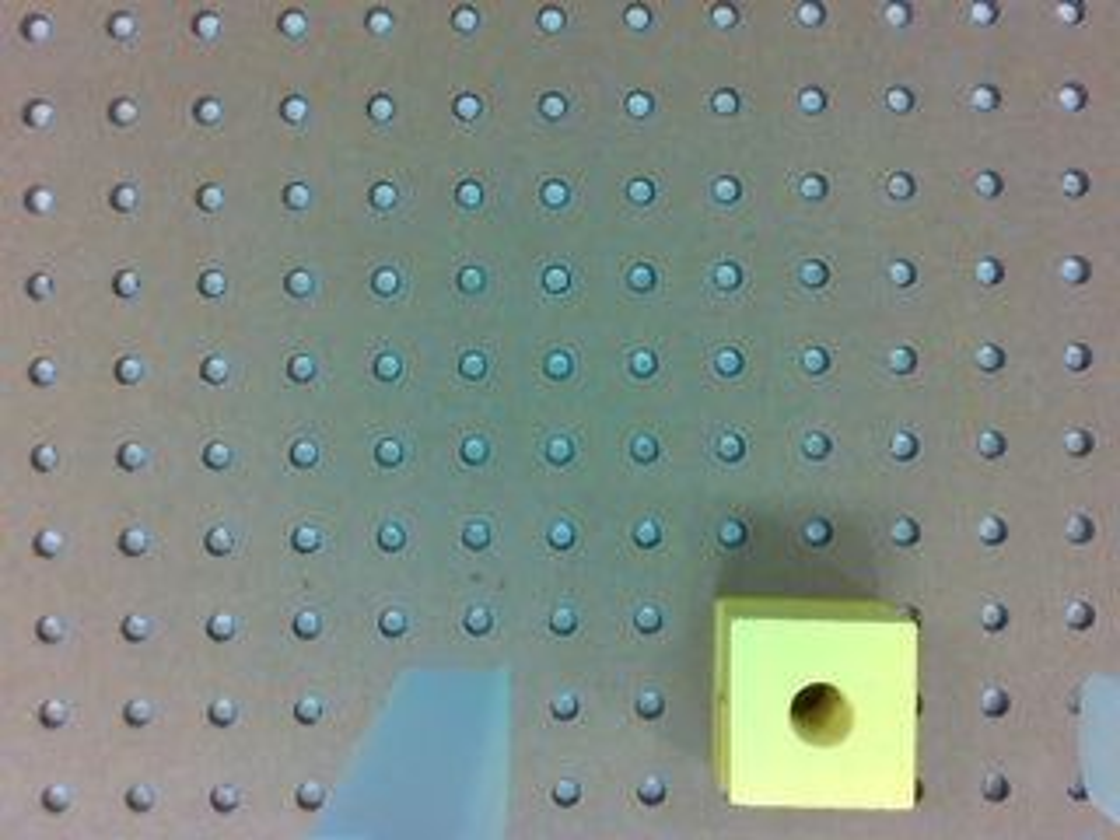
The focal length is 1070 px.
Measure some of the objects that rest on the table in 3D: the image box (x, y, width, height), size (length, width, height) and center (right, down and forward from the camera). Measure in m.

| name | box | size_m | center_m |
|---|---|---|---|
| yellow block | [714, 598, 203, 210] | [0.063, 0.062, 0.037] | [0.082, 0.092, 0.361] |

